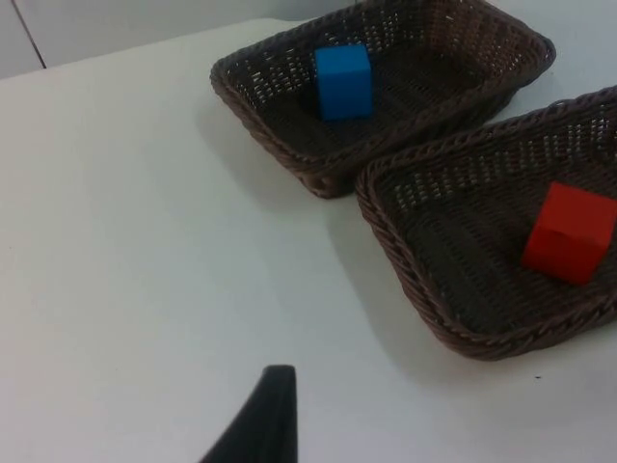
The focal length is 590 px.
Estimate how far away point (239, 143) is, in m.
0.60
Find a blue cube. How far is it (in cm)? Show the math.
Pixel: (344, 81)
Edges: (341, 46), (347, 118)
Size in pixels = √((347 - 341)² + (118 - 46)²) = 72 px
Actual size ≈ 6.8 cm
Distance = focal length · actual size / size in pixels = 590 · 6.8 / 72 = 55.7 cm
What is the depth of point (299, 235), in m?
0.51
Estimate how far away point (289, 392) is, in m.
0.12
